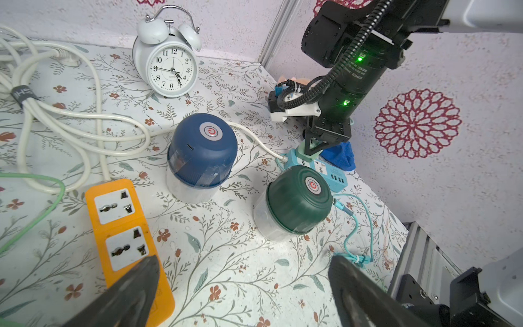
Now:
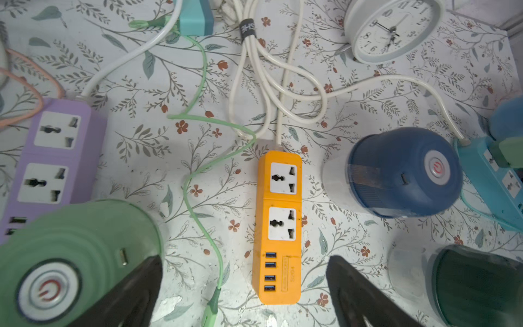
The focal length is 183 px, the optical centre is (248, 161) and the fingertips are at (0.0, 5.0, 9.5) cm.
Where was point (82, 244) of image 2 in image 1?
out of view
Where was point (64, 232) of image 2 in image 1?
out of view
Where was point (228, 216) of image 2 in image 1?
[60, 285]
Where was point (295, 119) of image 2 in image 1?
[121, 154]
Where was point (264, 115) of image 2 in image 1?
[83, 163]
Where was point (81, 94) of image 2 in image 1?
out of view
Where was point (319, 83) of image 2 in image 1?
[135, 121]
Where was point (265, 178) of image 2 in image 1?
[91, 214]
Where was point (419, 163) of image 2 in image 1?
[196, 132]
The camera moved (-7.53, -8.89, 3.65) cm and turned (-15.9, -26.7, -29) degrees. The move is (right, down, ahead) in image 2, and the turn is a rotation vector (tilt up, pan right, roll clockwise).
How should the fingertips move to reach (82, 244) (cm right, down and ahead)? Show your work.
Same point in image 1: out of view, so can't triangulate
Depth ≈ 10.5 cm
Right of the camera ≈ -9.5 cm
Down from the camera ≈ 4.4 cm
From the fingertips = (right, down, depth) − fingertips = (-9.5, 4.4, 10.5) − (0.0, 5.0, 9.5) = (-9.5, -0.6, 1.0) cm
Would closing now pinch that exact spot? no
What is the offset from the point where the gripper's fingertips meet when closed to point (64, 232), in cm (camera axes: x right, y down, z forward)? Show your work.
Same point in image 1: out of view, so can't triangulate
Depth ≈ 10.3 cm
Right of the camera ≈ -10.4 cm
Down from the camera ≈ 3.7 cm
From the fingertips = (right, down, depth) − fingertips = (-10.4, 3.7, 10.3) − (0.0, 5.0, 9.5) = (-10.4, -1.3, 0.8) cm
Would closing now pinch that exact spot? no
